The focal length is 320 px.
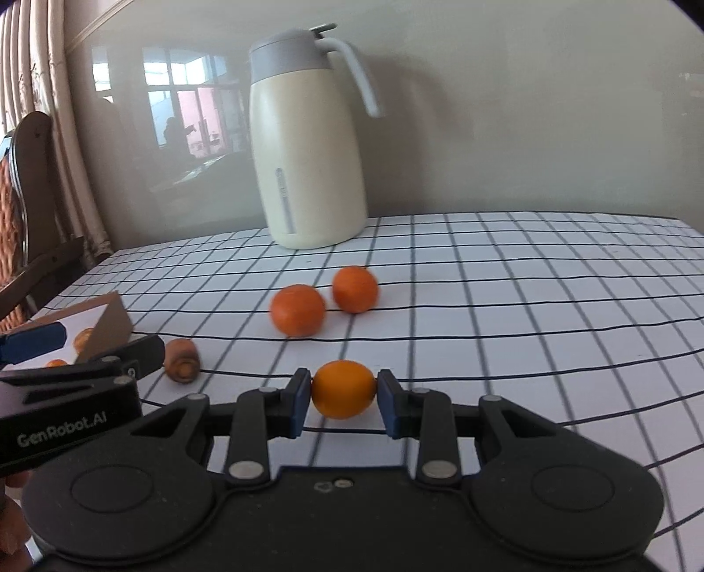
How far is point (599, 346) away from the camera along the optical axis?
0.18m

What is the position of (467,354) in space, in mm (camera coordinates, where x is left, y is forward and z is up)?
(-79, 202, -36)

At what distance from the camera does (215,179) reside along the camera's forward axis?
51.3 centimetres

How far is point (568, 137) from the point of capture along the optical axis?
36.7 cm

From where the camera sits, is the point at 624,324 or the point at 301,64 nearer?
the point at 624,324

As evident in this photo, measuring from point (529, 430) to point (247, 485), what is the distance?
0.223 feet

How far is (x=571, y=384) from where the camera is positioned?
0.16 metres

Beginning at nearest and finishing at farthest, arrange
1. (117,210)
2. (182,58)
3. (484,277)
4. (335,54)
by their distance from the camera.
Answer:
1. (484,277)
2. (335,54)
3. (182,58)
4. (117,210)

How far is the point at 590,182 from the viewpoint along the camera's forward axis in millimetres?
389

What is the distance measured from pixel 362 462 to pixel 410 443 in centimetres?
2.6

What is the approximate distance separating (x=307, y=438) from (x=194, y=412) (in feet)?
0.33

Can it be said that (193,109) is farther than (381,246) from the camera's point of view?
Yes

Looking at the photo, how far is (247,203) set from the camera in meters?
0.53

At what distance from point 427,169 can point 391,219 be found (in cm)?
9.6

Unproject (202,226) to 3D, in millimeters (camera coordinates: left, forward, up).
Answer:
(267, 563, 135)

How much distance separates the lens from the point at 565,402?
150 millimetres

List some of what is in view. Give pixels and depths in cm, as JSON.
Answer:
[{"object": "small yellow-orange fruit", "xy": [343, 388], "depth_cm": 12.8}]

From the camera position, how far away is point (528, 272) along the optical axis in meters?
0.28
